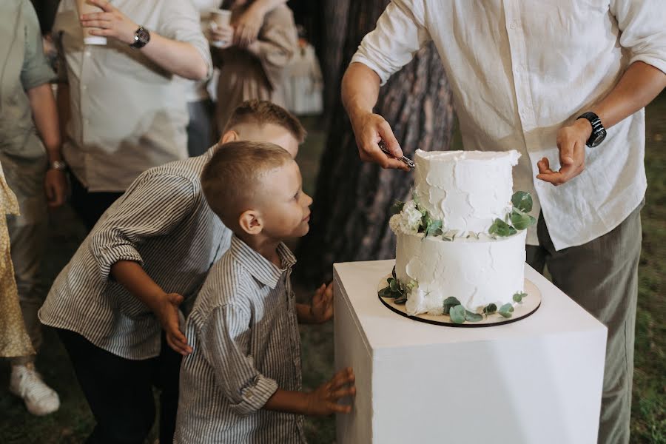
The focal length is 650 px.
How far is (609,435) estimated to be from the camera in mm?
1932

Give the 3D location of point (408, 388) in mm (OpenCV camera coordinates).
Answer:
(160, 355, 1387)

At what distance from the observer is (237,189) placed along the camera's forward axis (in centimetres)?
156

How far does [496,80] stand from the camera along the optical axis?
6.01ft

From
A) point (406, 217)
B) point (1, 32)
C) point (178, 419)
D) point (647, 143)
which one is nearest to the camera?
point (406, 217)

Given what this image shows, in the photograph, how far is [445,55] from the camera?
6.39ft

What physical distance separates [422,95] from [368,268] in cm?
174

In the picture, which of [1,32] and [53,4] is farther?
[53,4]

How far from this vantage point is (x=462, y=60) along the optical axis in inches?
75.4

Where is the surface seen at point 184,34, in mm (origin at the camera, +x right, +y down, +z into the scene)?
(-575, -727, 2525)

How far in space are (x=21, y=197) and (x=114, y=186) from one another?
394mm

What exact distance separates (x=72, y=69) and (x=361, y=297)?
62.7 inches

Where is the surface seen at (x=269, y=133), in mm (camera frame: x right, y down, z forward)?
(-185, -259, 1904)

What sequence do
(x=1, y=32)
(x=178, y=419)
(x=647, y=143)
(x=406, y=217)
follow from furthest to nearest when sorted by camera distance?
(x=647, y=143) > (x=1, y=32) > (x=178, y=419) > (x=406, y=217)

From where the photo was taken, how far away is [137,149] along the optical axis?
2.58 metres

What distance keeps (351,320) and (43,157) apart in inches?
68.7

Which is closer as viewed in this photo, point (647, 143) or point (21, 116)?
point (21, 116)

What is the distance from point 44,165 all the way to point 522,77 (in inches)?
76.9

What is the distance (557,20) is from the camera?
1.70 meters

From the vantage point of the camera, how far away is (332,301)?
1910mm

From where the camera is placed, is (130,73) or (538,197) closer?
(538,197)

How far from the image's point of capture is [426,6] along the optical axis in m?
1.93

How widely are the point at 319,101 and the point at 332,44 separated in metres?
1.81
